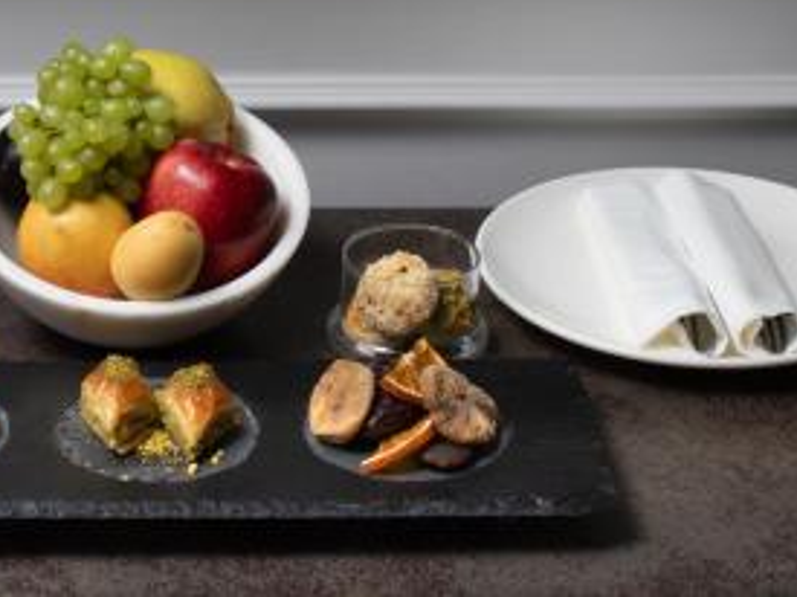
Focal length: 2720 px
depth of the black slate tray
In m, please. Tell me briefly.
Approximately 1.41 m.
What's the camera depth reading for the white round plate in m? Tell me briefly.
Somewhere near 1.69 m.
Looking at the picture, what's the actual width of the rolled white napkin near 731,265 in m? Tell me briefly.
My estimate is 0.04 m.
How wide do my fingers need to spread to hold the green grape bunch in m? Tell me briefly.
0.08 m, roughly.
